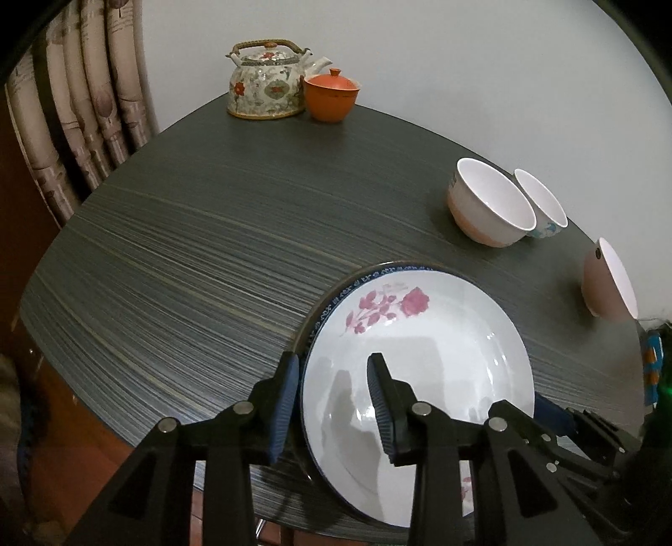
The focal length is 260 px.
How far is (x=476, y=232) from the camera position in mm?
232

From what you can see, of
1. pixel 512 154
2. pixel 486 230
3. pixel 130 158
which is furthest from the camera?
pixel 512 154

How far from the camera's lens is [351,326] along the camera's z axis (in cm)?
15.3

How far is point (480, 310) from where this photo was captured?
175 millimetres

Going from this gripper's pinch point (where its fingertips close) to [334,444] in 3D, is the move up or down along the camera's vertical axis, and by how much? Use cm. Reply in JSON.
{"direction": "down", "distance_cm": 5.0}

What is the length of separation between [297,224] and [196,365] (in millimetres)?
147

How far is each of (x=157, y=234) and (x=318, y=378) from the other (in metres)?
0.196

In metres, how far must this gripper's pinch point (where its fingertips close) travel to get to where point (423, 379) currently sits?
0.072

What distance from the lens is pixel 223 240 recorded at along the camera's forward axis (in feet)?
0.678

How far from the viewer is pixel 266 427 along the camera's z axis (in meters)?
0.069

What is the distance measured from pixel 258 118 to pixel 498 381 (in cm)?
43.6

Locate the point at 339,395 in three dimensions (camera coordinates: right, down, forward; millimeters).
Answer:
(4, 61, 138)

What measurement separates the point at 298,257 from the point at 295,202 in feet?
0.221

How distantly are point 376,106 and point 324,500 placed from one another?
0.566m

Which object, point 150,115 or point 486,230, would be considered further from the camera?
point 150,115

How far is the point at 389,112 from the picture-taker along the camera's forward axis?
0.405 m

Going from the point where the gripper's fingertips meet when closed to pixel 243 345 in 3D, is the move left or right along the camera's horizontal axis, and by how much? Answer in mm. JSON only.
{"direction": "left", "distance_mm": 61}

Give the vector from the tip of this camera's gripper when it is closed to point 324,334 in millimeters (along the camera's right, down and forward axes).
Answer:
(-4, -10, 8)

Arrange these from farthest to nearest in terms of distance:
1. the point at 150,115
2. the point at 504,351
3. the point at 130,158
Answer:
the point at 150,115
the point at 130,158
the point at 504,351

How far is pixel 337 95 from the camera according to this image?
29.0cm

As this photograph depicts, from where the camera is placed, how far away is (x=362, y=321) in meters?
0.159

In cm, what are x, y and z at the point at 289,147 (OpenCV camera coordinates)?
(-5.5, -17.9, 29.2)

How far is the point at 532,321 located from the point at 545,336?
0.090ft

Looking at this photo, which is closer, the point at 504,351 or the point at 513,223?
the point at 504,351

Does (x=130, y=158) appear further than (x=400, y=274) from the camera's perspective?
Yes

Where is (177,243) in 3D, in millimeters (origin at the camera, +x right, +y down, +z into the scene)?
(-138, -40, 198)

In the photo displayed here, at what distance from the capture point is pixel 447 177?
32.3 cm
